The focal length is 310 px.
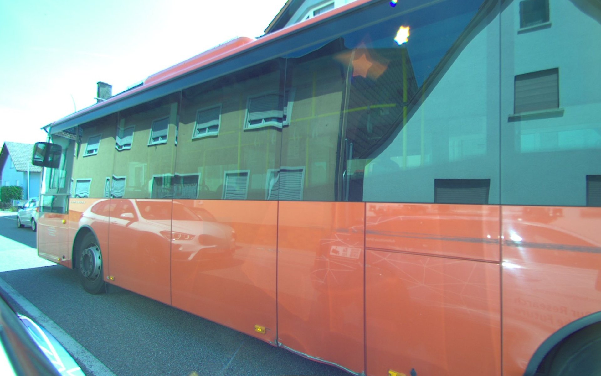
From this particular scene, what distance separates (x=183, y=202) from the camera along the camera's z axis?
3.26 metres

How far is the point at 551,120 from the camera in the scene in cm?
148

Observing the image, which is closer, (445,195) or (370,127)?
(445,195)

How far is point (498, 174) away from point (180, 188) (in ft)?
9.27

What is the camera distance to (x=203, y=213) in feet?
9.99

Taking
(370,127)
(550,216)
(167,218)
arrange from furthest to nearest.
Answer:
(167,218), (370,127), (550,216)

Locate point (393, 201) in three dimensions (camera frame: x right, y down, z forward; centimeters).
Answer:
(60, 8, 192)

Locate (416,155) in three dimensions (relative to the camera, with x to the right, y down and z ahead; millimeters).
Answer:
(734, -183, 1901)

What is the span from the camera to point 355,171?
2137 mm

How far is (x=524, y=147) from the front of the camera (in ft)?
5.41

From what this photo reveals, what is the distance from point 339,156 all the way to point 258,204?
0.84 metres

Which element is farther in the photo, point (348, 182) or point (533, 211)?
point (348, 182)

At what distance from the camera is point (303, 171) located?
2430 mm

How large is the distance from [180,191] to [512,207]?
2900mm

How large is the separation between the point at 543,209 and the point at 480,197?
0.88ft

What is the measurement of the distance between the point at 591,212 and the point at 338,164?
138 centimetres

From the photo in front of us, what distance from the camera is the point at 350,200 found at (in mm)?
2080

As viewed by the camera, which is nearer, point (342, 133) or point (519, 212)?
point (519, 212)

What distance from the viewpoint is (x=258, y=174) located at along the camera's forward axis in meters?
2.75

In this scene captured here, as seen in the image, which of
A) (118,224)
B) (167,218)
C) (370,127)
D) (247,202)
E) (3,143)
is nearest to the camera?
(370,127)

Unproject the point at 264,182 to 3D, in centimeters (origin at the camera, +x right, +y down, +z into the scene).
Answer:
(-26, -4, 256)

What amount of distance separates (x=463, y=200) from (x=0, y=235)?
16.9 meters

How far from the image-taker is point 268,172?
2.49 m
